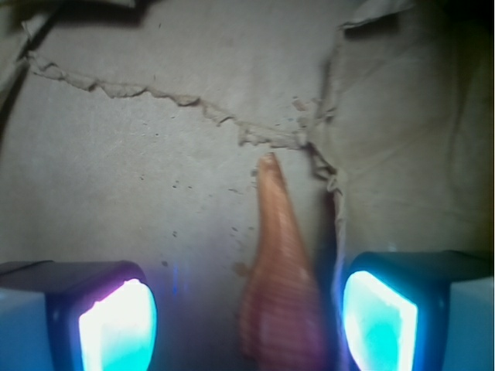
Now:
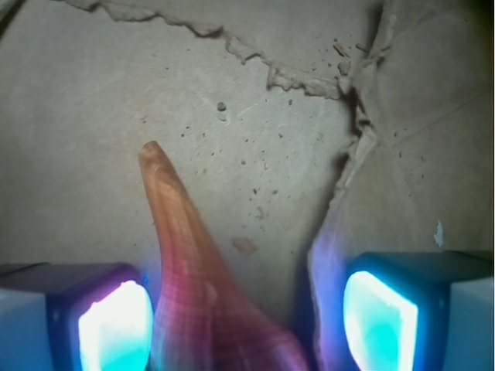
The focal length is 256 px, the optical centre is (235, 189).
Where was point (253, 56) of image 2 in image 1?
[226, 118]
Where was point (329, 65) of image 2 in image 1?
[290, 119]
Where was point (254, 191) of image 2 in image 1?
[234, 228]
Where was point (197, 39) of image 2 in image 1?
[179, 108]
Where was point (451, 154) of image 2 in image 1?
[401, 185]
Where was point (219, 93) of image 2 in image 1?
[200, 151]
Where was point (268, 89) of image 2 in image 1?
[240, 145]
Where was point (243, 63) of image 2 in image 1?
[218, 125]
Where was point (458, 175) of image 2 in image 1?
[408, 202]
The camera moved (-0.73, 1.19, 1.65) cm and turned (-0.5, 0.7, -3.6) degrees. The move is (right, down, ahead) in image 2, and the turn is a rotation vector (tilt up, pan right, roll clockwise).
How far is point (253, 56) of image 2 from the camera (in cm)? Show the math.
Match in image 1: (226, 118)
Lens distortion: small
With the camera's turn undone = (226, 118) rotated by (0.5, -0.7, 3.6) degrees = (227, 115)
Disparity in y = 115 - 56 = 59 px
Pixels from centre = 115 - 189 = -74 px
Depth = (focal length × move down - pixels from centre × move ahead) / disparity = (256 × 1.19 - (-74) × 1.65) / 59 = (304.64 - (-122.1)) / 59 = 426.74 / 59 = 7.2 cm
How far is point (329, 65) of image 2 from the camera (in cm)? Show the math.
Match in image 1: (290, 119)
Lens distortion: small
With the camera's turn undone = (290, 119) rotated by (0.5, -0.7, 3.6) degrees = (291, 120)
Disparity in y = 120 - 65 = 55 px
Pixels from centre = 120 - 189 = -69 px
Depth = (focal length × move down - pixels from centre × move ahead) / disparity = (256 × 1.19 - (-69) × 1.65) / 55 = (304.64 - (-113.85)) / 55 = 418.49 / 55 = 7.6 cm
